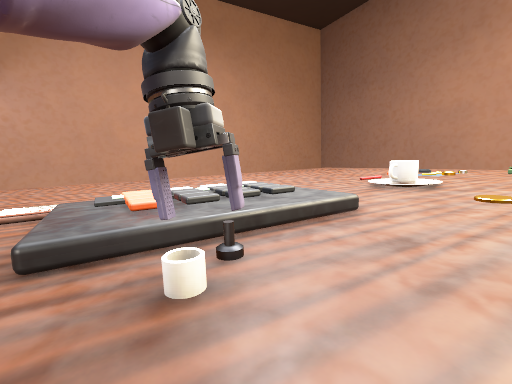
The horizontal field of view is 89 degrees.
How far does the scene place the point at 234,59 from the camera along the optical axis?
11.959 ft

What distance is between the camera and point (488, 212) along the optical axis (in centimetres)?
46.2

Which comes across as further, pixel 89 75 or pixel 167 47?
pixel 89 75

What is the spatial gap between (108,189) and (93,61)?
245.7 cm

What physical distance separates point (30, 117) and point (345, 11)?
13.812 ft

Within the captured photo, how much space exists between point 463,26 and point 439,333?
373.1 cm

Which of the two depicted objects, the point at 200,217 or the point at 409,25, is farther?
the point at 409,25

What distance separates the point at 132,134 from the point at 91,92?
57.4cm

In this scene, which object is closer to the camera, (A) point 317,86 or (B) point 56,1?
(B) point 56,1

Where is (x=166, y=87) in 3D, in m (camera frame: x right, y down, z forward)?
(-0.079, -0.092, 0.232)

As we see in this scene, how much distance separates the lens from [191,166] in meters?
3.474

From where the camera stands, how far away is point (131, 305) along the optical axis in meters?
0.204

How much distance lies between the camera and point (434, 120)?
9.947ft

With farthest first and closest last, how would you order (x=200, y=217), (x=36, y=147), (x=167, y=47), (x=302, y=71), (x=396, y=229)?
1. (x=302, y=71)
2. (x=36, y=147)
3. (x=396, y=229)
4. (x=200, y=217)
5. (x=167, y=47)

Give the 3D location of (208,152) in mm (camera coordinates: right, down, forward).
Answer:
(-648, -539, 3576)

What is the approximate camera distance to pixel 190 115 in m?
0.241

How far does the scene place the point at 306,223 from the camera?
0.434 m

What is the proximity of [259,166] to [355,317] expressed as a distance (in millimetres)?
3859

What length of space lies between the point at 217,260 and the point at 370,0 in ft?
14.830

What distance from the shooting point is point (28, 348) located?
0.160 meters

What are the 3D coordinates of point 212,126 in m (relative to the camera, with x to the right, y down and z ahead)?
(-0.040, -0.060, 0.241)

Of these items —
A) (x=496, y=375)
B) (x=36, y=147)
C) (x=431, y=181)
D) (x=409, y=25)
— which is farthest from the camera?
(x=409, y=25)

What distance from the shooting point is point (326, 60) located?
4.321 metres
